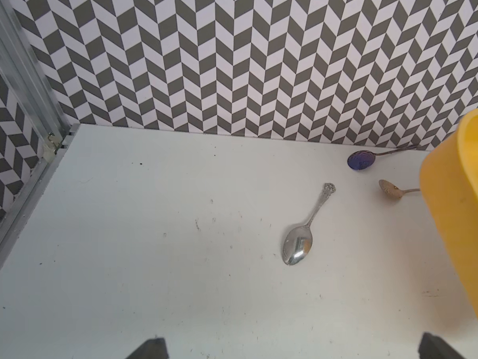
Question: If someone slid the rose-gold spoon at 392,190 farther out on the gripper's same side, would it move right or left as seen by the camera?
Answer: Right.

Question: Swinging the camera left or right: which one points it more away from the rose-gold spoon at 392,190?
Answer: Left.

